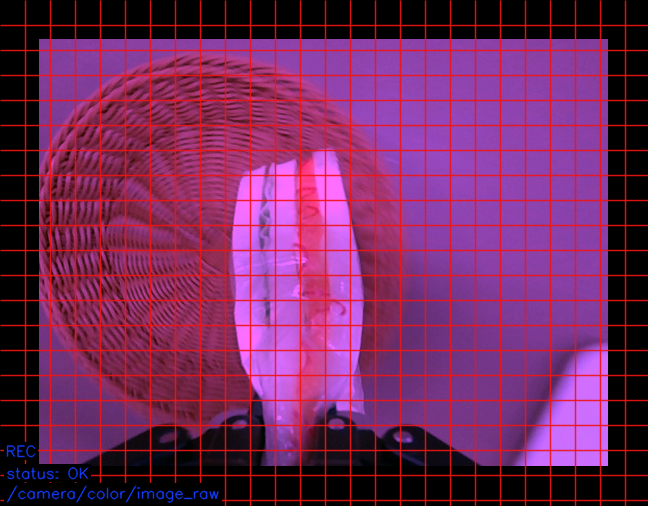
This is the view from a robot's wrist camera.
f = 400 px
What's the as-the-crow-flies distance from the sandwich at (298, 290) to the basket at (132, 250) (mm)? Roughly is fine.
roughly 260 millimetres
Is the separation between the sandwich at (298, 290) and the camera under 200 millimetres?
yes
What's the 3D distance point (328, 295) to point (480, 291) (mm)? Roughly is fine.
roughly 239 millimetres
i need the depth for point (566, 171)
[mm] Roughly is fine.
roughly 316 millimetres
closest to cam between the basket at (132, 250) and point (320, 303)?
point (320, 303)
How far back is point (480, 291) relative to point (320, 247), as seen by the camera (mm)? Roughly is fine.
roughly 191 millimetres
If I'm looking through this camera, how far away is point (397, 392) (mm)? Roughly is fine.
roughly 358 millimetres
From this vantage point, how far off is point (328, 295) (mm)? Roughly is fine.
roughly 139 millimetres
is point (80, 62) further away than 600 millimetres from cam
no
